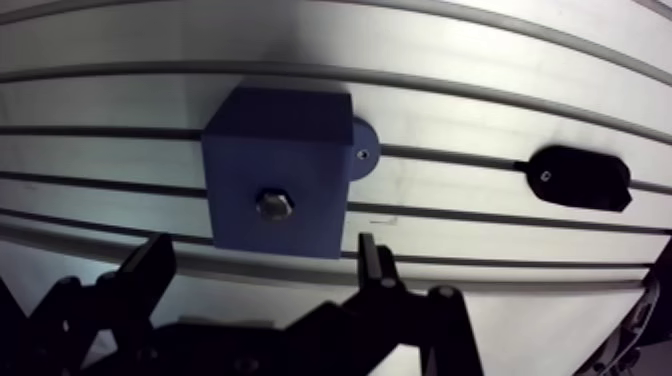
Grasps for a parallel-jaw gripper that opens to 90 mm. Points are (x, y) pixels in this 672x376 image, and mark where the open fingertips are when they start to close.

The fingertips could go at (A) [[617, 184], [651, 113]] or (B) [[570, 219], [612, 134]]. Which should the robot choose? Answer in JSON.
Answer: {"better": "B", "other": "finger_hits_object"}

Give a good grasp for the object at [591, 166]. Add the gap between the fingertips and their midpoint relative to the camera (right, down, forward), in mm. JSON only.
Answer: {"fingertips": [[566, 212], [600, 141]], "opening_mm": 67, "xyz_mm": [195, -15, 251]}

